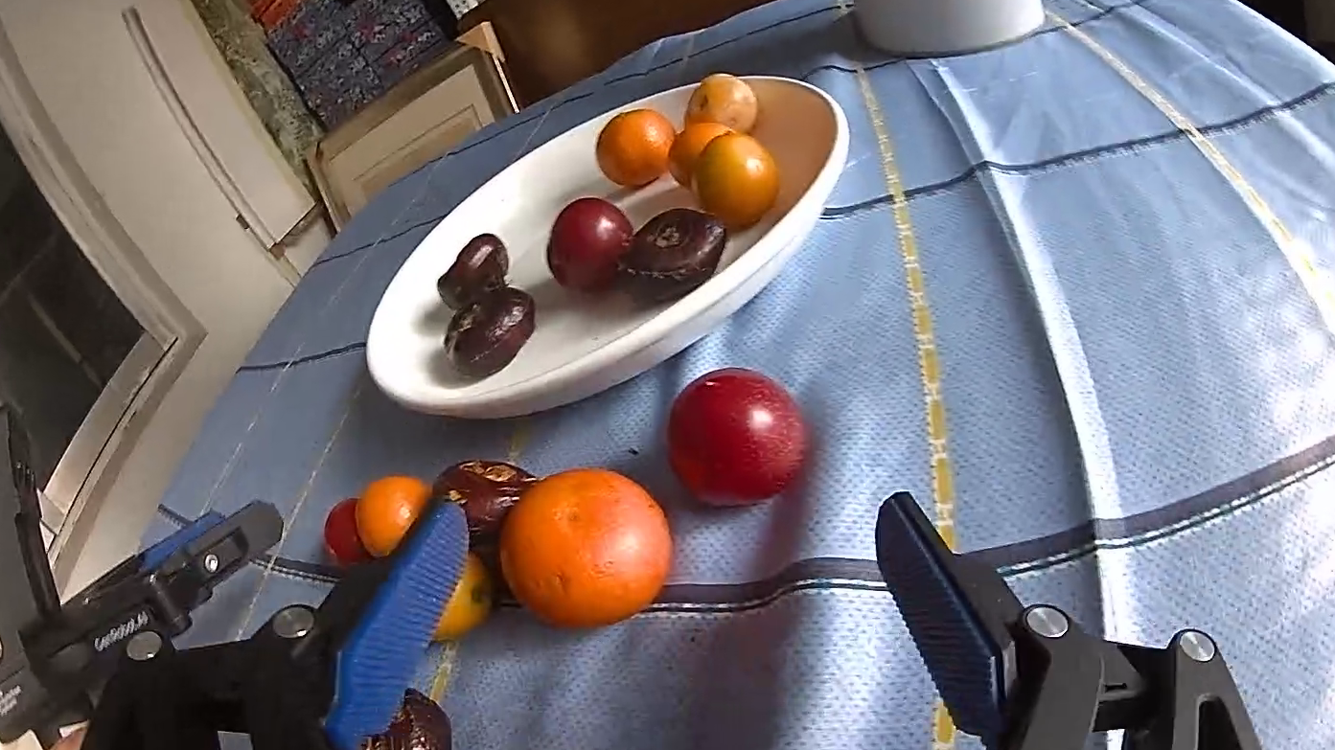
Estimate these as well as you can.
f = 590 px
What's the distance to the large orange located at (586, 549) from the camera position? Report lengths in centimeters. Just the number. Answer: 13.6
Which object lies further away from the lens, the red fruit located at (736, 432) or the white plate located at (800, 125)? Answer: white plate
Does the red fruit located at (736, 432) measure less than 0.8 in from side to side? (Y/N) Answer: N
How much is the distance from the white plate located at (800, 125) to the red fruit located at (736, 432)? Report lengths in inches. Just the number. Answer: 7.3
